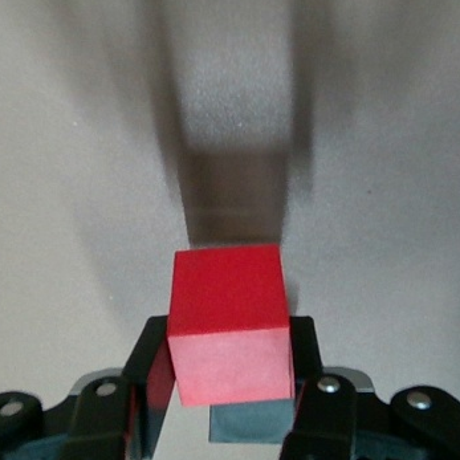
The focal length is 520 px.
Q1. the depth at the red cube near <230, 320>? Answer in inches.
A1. 5.7

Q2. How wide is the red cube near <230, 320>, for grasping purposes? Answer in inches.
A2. 1.3

